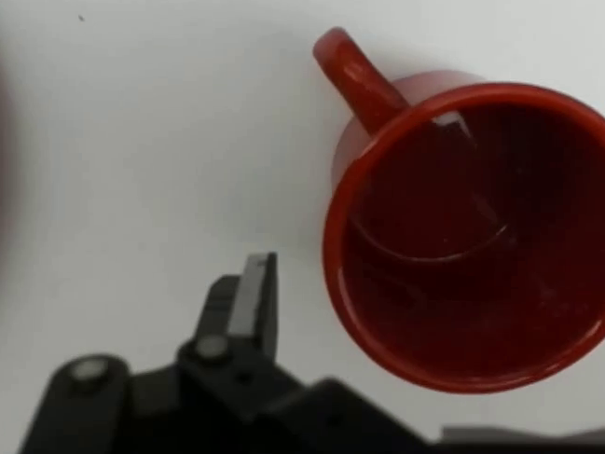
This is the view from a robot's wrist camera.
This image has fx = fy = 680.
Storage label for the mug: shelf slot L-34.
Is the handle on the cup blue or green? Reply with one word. Red
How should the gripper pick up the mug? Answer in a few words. Grip the handle or rim gently.
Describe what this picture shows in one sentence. A shiny red mug sits on a white surface, seen from above, with part of a dark gripper at the bottom of the view.
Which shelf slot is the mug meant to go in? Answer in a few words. Slot L-34
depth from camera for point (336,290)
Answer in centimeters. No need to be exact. 20 cm
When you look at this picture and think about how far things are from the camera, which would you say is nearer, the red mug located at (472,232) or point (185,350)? Point (185,350)
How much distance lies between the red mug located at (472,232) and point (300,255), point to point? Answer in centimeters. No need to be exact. 7 cm
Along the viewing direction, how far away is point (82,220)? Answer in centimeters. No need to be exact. 27 cm
